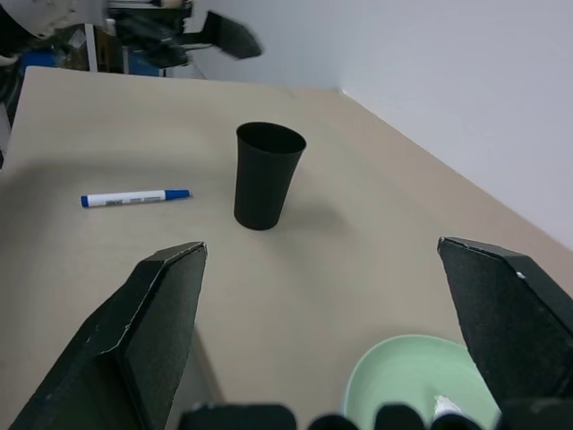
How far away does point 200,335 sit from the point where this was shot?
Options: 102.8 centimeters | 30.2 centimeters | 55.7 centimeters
30.2 centimeters
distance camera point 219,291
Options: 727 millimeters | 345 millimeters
345 millimeters
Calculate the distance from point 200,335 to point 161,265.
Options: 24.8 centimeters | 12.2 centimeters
24.8 centimeters
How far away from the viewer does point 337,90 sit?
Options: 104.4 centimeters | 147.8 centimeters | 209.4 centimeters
104.4 centimeters
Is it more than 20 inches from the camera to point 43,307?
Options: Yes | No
No
